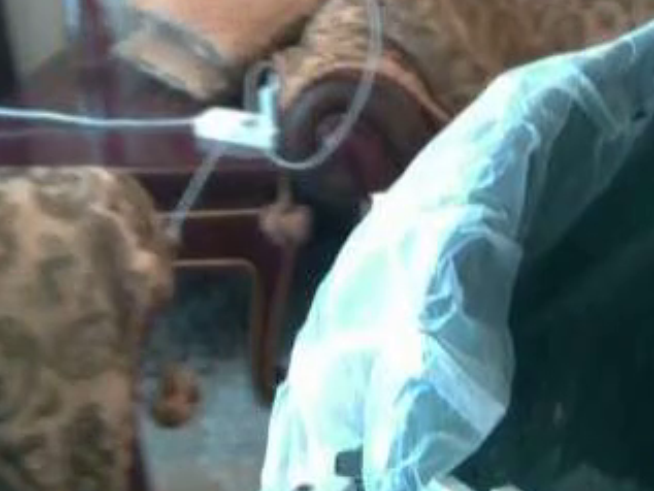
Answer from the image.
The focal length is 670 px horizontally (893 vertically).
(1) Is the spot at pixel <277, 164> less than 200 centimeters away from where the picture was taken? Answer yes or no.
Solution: Yes.
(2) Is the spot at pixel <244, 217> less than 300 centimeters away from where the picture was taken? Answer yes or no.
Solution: Yes.
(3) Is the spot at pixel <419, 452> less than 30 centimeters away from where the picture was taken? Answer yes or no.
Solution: Yes.
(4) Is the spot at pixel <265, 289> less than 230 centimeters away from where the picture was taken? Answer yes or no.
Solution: Yes.
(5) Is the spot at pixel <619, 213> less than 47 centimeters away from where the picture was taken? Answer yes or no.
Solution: Yes.
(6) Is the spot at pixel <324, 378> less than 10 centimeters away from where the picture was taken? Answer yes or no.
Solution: No.
